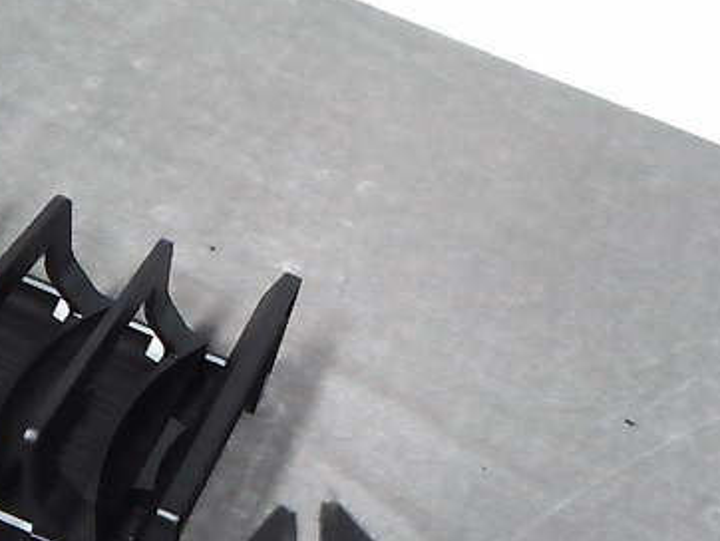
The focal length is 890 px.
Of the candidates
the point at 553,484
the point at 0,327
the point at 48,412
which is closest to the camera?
the point at 48,412

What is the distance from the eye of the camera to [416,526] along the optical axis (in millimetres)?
375

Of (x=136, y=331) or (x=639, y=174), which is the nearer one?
(x=136, y=331)

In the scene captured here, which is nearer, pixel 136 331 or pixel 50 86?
pixel 136 331

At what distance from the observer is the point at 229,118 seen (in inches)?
20.90

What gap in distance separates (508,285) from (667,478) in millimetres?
129

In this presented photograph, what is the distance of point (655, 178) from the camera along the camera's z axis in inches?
24.25

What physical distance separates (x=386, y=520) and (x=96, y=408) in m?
0.129

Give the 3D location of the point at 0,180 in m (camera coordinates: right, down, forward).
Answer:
(-0.180, -0.045, 0.443)

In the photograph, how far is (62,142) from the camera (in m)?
0.476

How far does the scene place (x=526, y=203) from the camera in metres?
0.555

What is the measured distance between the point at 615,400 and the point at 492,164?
0.181 metres

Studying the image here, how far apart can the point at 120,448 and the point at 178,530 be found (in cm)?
7.4

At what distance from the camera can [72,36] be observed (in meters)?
0.542

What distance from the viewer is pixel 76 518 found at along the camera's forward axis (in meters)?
0.305

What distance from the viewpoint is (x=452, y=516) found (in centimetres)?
38.4

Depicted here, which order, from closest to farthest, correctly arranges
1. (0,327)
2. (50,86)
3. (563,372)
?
1. (0,327)
2. (563,372)
3. (50,86)

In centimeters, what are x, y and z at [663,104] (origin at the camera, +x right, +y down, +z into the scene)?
(21.4, -11.7, 66.1)

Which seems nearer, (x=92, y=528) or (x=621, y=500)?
(x=92, y=528)

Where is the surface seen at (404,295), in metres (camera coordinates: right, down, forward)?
(0.023, 0.013, 0.471)

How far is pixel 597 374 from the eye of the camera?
46.9cm

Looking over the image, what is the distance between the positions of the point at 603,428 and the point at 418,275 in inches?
4.80

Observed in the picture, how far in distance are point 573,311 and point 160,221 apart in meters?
0.228
